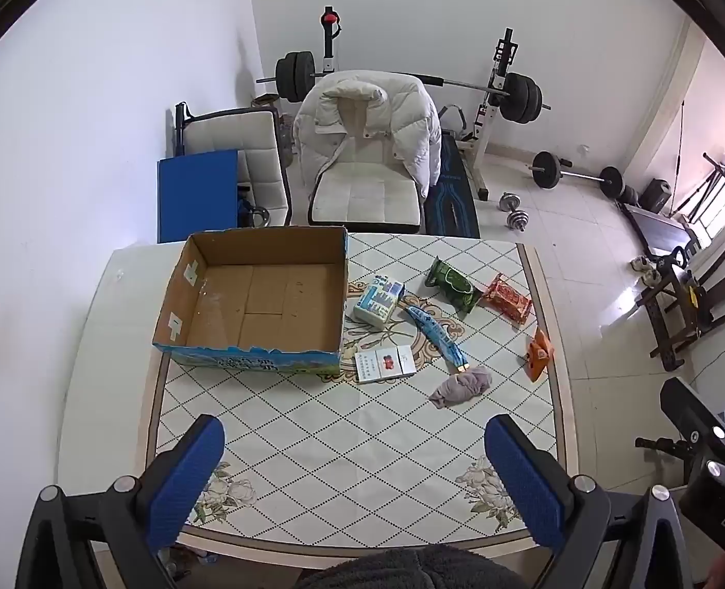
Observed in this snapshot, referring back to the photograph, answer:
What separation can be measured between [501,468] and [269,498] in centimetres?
49.1

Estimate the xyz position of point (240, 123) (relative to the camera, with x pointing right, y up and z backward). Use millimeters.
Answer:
(-417, 609, -929)

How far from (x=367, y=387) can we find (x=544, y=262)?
5.157ft

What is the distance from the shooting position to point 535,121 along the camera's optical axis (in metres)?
1.879

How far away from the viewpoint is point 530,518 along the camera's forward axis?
0.069 metres

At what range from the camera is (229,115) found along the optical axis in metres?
0.910

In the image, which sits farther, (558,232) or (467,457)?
(558,232)

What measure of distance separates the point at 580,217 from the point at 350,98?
186.0 centimetres

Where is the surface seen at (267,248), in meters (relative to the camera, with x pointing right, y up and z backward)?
(-0.197, 0.098, -0.634)

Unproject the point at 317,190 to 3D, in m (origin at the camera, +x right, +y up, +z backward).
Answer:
(-0.183, 0.432, -1.250)

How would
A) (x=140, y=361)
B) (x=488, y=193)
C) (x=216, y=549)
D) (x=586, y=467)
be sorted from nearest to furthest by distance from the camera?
1. (x=216, y=549)
2. (x=140, y=361)
3. (x=586, y=467)
4. (x=488, y=193)

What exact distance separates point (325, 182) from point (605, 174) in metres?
2.516

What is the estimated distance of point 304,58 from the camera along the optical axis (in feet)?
4.405

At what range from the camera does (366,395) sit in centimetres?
54.0

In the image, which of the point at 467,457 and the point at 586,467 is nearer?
the point at 467,457

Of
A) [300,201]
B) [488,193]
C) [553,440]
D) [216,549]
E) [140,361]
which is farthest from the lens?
[488,193]

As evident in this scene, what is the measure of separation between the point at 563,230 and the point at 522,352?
1701mm

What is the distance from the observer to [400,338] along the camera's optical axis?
1.969 feet

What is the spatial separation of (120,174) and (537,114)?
6.576ft

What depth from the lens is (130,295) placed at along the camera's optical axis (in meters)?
0.643

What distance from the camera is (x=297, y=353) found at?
45.7cm

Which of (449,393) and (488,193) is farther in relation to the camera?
(488,193)

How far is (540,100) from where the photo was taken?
4.453 ft
